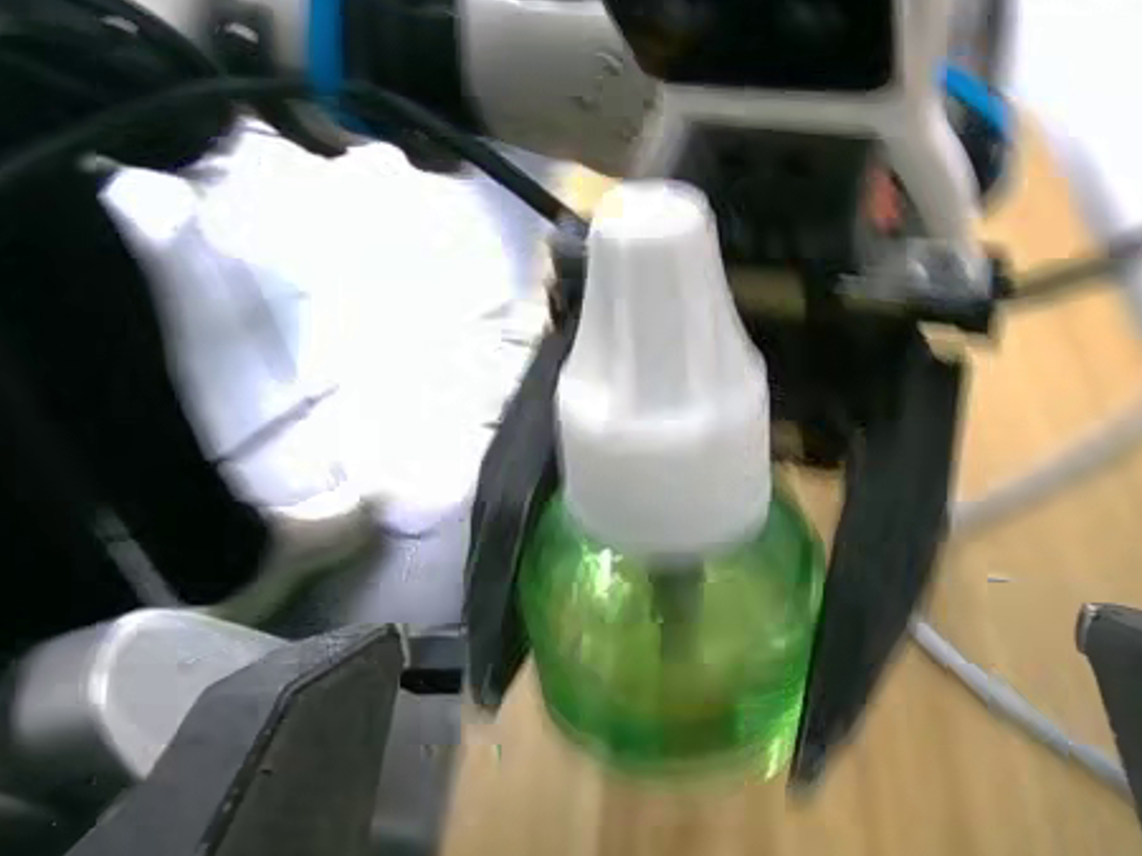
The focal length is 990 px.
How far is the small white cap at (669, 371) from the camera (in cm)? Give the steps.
Real span ≈ 2.5 cm
Opposite edges: (564, 375), (764, 368)
Span in the image = √((764 − 564)² + (375 − 368)²) = 200 px
Distance from the camera = focal length × real span / span in the image = 990 × 2.5 / 200 = 12.4 cm
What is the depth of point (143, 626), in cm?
40.2
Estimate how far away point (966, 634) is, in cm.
36.6
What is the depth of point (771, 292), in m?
0.17
